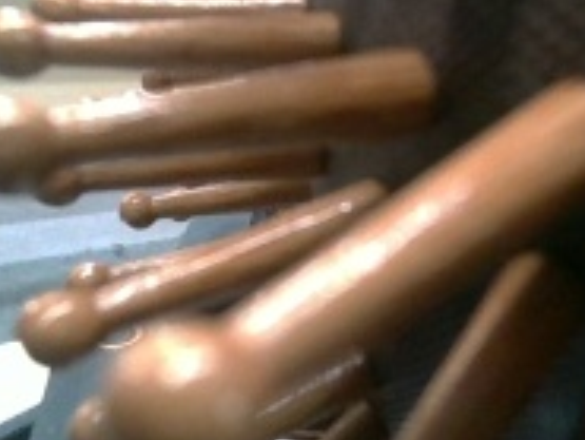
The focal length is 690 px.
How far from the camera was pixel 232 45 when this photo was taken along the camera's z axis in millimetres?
72

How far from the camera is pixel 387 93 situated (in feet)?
0.20

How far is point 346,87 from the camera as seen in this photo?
2.43 inches

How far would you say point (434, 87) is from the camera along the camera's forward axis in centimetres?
6.3

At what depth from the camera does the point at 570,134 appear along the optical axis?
0.159ft

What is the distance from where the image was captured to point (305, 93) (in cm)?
6.1

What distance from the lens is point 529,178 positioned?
0.158ft

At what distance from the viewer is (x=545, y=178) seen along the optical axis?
1.90 inches
